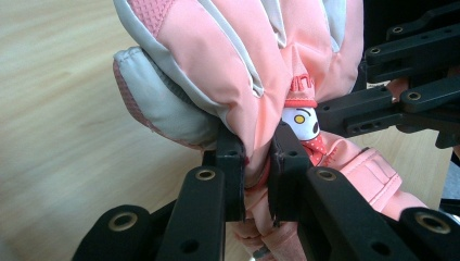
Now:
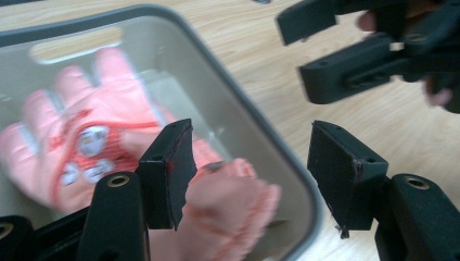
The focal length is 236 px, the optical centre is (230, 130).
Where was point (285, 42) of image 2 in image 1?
moved
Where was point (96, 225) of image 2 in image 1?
on the gripper
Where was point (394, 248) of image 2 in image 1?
on the gripper
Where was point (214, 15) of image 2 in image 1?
[37, 12]
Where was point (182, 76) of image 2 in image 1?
out of view
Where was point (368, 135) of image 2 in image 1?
hidden
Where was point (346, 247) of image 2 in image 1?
out of view
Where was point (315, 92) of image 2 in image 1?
moved
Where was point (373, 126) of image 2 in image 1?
hidden
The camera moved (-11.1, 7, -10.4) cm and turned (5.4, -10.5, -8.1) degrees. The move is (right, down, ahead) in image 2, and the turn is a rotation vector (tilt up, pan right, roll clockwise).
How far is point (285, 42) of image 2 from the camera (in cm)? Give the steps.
In image 1: it moved, so can't triangulate
Depth by eye ≈ 18.0 cm
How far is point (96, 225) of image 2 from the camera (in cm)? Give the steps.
In image 1: it moves with the camera, so can't triangulate
Depth by eye ≈ 5.3 cm
